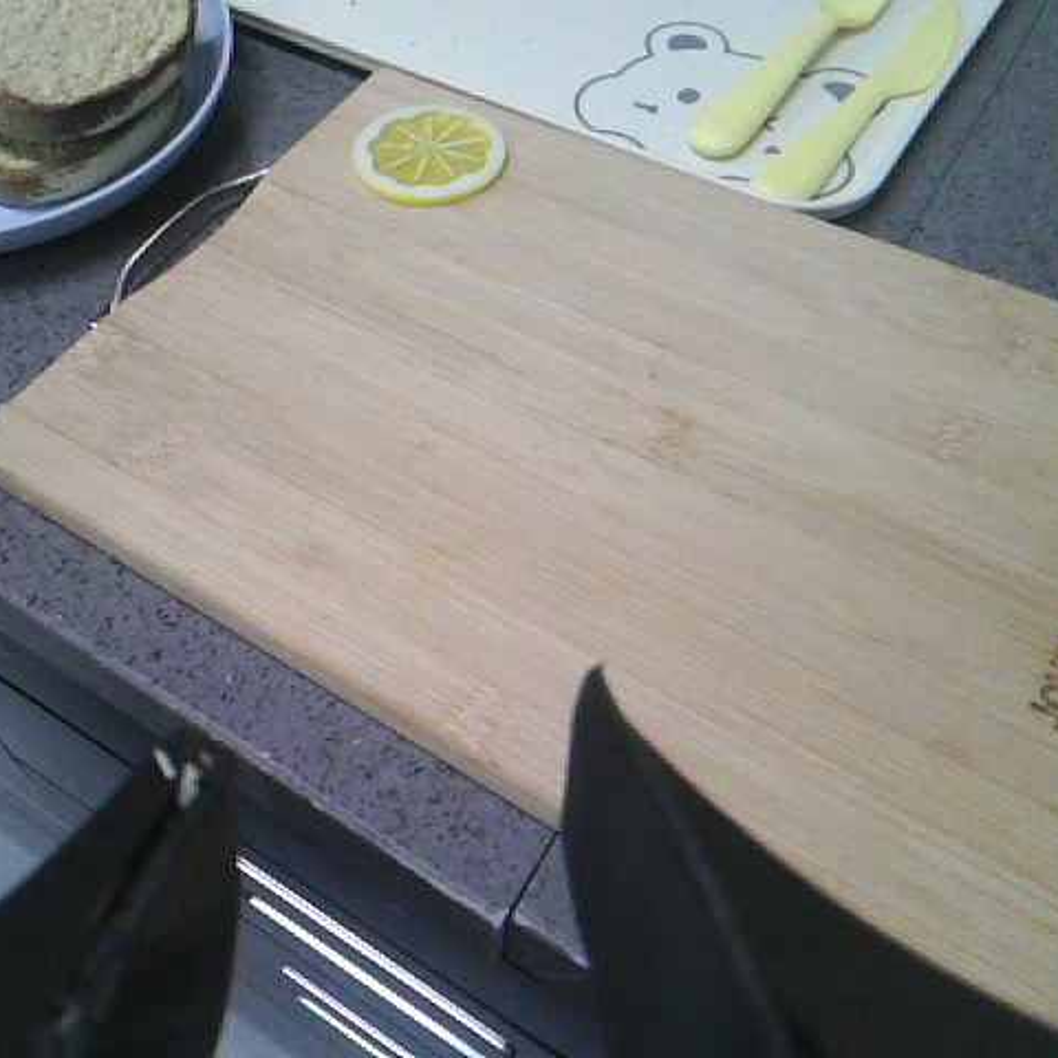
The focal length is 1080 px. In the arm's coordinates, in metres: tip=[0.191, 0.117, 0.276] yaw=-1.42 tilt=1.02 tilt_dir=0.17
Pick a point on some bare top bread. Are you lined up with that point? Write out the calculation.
Bare top bread: pixel (49, 71)
Where the gripper would land if lowered vertically: below the picture
Error right in the picture: about -0.124 m
Error up in the picture: about 0.327 m
Picture right, in the arm's axes = (cos(yaw), sin(yaw)) = (cos(-1.42), sin(-1.42)) = (0.150, -0.989)
Picture up, in the arm's axes = (-sin(yaw), cos(yaw)) = (0.989, 0.150)
Move = error right * picture right + error up * picture up = -0.124 * (0.150, -0.989) + 0.327 * (0.989, 0.150) = (0.305, 0.172) m
Target = tip + move = (0.191, 0.117) + (0.305, 0.172) = (0.496, 0.289) m
Distance to move = sqrt(0.305^2 + 0.172^2) = 0.350 m
Lined up (within 0.02 m)? 0.350 >= 0.02, so no
